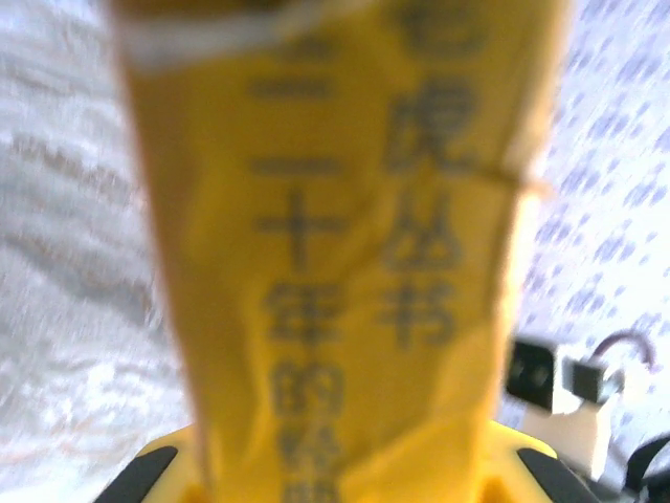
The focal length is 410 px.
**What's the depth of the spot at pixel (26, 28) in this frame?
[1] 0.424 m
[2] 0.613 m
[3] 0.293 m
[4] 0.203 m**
1

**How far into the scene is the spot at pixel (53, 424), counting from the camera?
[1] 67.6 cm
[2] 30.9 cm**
2

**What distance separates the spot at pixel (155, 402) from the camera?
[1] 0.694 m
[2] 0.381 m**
2

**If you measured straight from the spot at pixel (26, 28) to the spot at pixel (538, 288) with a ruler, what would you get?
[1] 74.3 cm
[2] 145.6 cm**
1

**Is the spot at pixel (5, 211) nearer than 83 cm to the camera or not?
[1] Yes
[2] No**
1

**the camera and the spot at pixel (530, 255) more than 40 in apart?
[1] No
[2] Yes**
1

